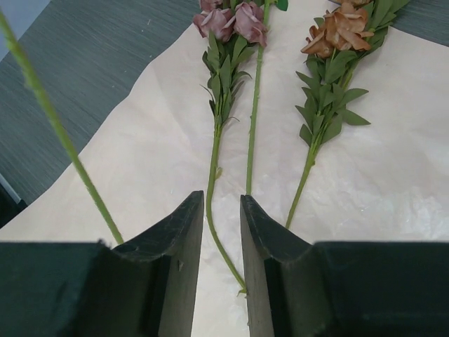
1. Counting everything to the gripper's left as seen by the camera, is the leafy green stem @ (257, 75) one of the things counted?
no
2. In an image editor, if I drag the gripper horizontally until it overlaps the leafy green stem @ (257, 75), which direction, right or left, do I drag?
right
